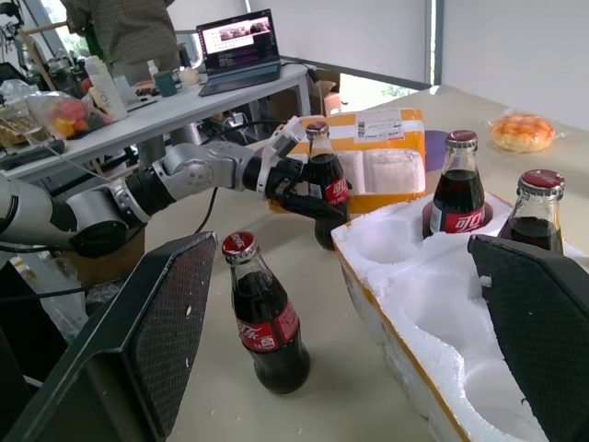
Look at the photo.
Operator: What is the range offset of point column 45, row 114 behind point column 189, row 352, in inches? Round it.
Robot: 47 inches.
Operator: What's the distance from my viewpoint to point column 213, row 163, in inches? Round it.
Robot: 18 inches.
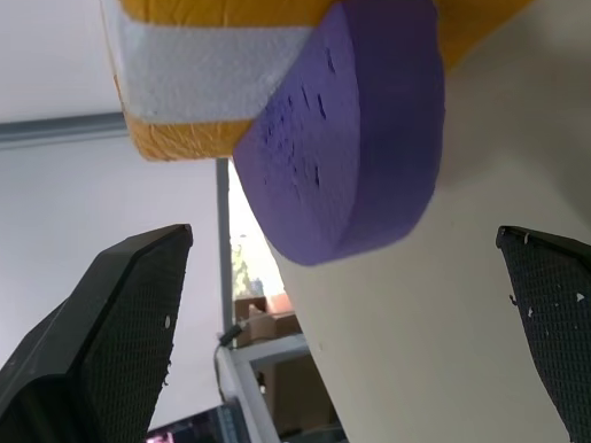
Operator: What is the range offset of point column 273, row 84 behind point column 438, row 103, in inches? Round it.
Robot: 1 inch.
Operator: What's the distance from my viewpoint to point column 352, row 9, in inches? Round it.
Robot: 3 inches.
